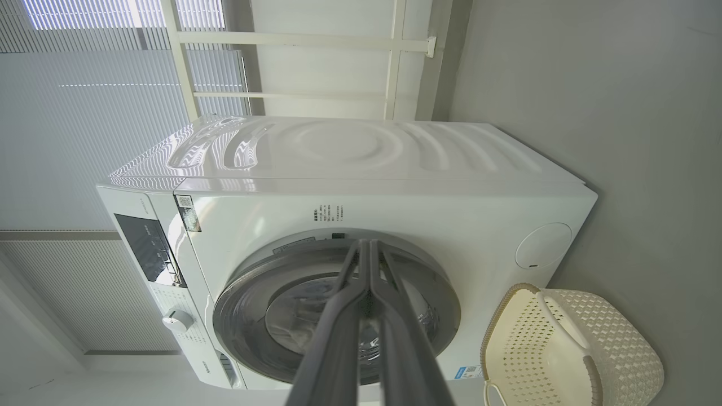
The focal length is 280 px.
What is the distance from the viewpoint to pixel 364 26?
99.9cm

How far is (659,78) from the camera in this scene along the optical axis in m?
0.355

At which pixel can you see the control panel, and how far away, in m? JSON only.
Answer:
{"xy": [146, 248], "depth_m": 0.438}

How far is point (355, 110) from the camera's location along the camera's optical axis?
3.705 ft

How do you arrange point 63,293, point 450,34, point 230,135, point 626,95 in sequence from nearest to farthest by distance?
point 626,95, point 230,135, point 450,34, point 63,293

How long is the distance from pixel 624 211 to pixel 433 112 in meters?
0.751

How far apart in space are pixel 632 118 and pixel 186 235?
0.701 metres

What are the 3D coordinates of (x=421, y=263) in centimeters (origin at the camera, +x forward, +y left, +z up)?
(41.7, -9.1, -9.3)

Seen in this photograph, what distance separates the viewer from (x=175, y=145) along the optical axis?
1.690ft

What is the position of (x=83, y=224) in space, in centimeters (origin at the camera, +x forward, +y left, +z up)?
(123.2, 130.0, -10.2)

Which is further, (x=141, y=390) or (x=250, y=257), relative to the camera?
(x=141, y=390)

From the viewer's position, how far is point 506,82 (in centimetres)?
72.5

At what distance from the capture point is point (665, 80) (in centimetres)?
34.6

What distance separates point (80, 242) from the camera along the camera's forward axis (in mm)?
1238

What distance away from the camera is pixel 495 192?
1.372 ft

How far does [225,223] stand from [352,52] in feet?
2.852

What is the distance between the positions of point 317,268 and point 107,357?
6.768ft

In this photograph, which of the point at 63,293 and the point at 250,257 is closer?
the point at 250,257
